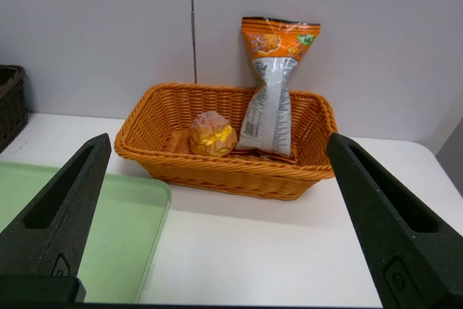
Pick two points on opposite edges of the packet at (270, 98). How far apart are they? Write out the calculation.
Real size ≈ 18.8 cm
Opposite edges: (264, 151), (281, 19)
Size in pixels = √((281 − 264)² + (151 − 19)²) = 133 px
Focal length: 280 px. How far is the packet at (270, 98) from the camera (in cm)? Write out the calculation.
Depth = focal length × real size / size in pixels = 280 × 18.8 / 133 = 39.6 cm
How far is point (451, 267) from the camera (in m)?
0.06
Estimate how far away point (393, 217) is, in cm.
7.6
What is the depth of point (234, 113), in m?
0.49
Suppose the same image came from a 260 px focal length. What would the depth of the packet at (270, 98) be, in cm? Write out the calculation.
Depth = focal length × real size / size in pixels = 260 × 18.8 / 133 = 36.8 cm
